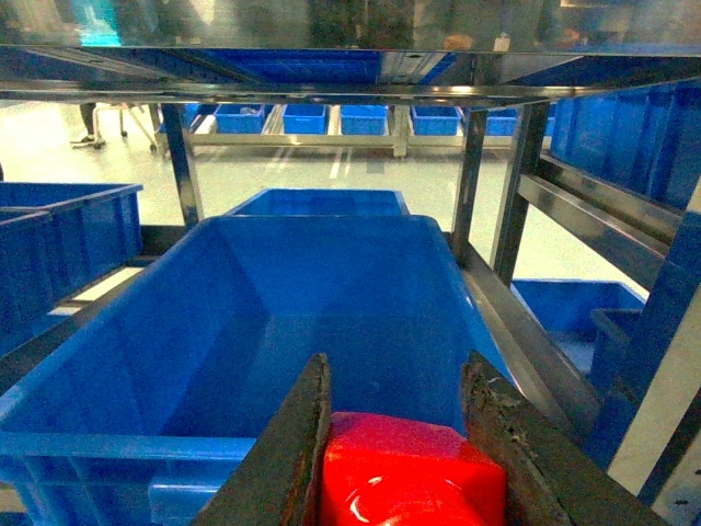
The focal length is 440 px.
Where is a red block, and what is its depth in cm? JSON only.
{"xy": [412, 482], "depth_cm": 6.9}
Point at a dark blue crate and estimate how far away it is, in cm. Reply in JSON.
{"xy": [274, 319], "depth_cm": 68.5}
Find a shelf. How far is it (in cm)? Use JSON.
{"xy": [507, 236], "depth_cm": 101.3}
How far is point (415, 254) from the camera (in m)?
0.638
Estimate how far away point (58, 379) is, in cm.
30.9
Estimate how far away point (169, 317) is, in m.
0.477
